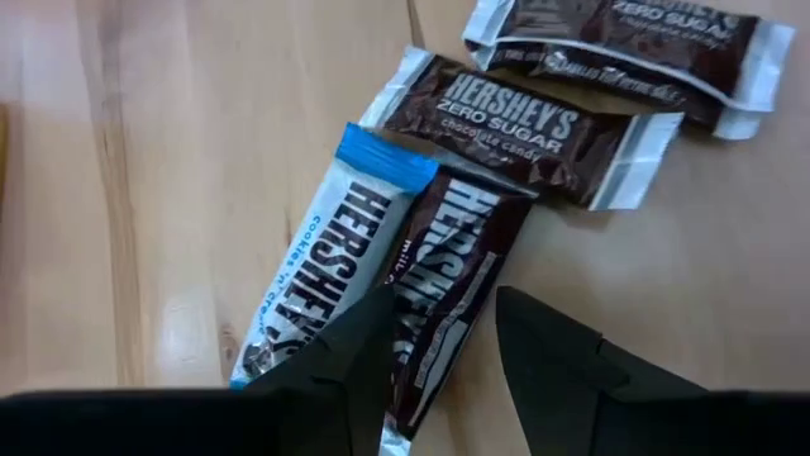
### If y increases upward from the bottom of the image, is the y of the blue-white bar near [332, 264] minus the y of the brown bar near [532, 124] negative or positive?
negative

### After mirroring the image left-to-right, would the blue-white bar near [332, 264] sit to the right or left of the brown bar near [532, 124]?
right

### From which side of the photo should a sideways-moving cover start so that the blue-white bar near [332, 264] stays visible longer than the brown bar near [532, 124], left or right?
right

